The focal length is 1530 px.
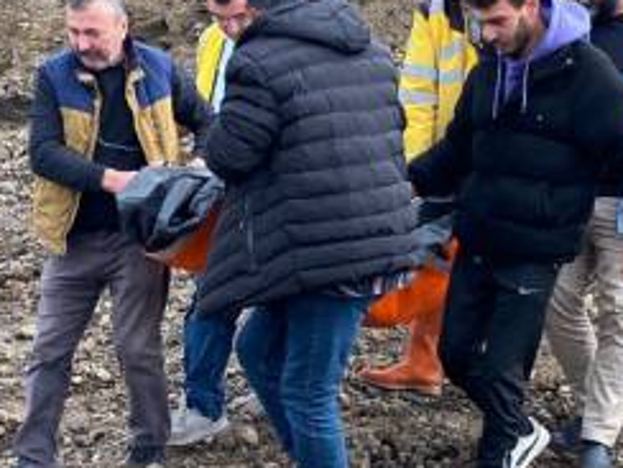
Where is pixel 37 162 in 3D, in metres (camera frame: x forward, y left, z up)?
(4.47, 0.80, 0.21)

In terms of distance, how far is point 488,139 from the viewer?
411cm

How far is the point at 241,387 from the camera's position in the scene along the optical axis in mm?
5637

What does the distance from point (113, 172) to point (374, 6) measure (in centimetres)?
522

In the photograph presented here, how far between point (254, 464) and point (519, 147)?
1.46 m

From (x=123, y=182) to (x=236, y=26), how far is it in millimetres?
711

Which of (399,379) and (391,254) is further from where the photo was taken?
(399,379)

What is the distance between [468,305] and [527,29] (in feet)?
2.58

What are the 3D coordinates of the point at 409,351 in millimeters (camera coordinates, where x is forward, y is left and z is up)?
(5366, -343, -409)

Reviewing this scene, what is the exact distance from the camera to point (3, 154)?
8.84 m

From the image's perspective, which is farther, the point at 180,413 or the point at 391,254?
the point at 180,413

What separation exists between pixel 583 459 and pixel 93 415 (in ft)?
6.22

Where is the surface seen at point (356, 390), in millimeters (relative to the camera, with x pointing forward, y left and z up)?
(5385, -156, -543)

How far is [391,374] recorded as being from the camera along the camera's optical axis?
535 centimetres

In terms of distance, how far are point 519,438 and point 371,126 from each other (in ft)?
3.52

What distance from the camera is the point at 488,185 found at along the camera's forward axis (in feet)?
13.5

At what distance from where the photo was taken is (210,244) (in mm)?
4379

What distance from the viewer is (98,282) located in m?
4.68

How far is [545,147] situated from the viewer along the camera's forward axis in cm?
404

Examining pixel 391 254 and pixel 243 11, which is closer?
pixel 391 254

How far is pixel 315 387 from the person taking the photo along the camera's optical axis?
4.02 m
